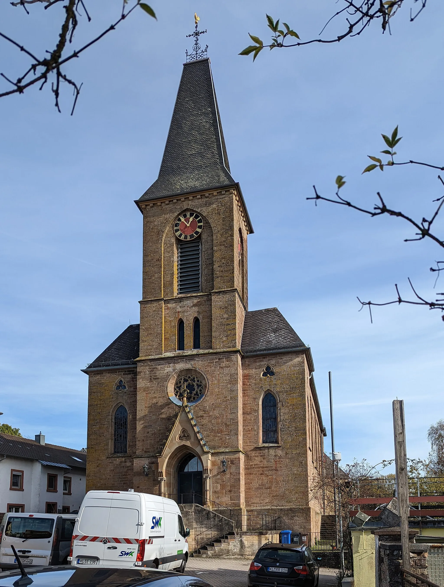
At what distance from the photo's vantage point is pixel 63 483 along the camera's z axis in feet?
137

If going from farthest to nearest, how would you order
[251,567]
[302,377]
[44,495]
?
[44,495]
[302,377]
[251,567]

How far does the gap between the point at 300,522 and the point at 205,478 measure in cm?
444

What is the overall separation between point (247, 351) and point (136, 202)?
33.6 feet

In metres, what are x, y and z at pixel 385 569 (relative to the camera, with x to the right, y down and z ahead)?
(2.29, 3.87, 9.15)

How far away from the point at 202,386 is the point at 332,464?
6872 mm

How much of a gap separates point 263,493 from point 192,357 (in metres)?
6.99

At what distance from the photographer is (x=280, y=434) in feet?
96.7

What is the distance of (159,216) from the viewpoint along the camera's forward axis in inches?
1348

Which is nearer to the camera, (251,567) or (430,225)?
(430,225)

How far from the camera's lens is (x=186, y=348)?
31.6m

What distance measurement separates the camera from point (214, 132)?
36.7 m

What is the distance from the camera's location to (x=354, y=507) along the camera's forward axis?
21.9 meters

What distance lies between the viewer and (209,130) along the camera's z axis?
36.9 metres

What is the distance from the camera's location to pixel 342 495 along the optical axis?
20.1m

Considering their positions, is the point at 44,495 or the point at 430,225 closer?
the point at 430,225

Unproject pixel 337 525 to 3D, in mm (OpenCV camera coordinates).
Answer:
(3892, 7811, 21984)

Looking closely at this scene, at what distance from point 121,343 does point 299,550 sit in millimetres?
20618

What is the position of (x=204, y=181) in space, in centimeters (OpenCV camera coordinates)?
(-91, -591, 3434)

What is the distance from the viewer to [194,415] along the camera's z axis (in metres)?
30.0

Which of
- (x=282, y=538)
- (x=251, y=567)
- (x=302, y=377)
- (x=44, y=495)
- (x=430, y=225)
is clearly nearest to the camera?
(x=430, y=225)

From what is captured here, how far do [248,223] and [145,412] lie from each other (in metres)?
12.7

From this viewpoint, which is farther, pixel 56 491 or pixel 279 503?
pixel 56 491
